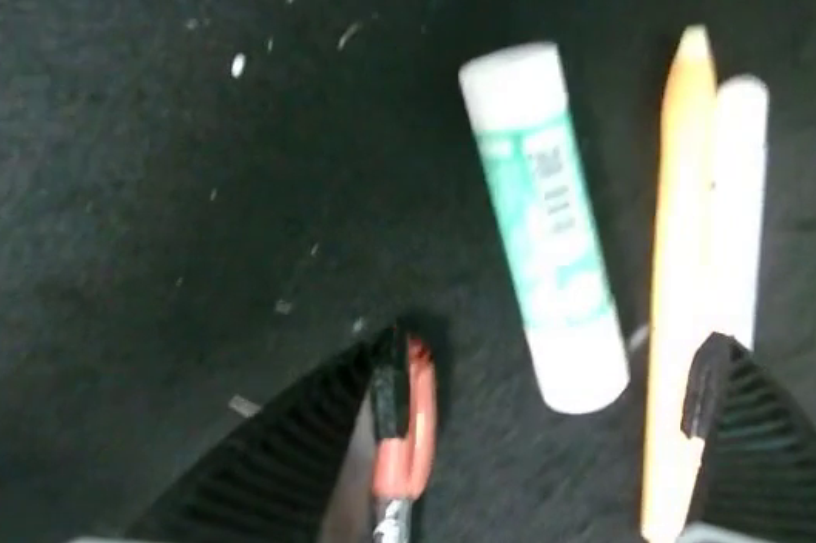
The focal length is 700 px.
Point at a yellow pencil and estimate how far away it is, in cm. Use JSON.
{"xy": [681, 317], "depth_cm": 18.4}
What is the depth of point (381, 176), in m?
0.169
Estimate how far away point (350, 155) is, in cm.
16.6
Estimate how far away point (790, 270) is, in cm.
20.0
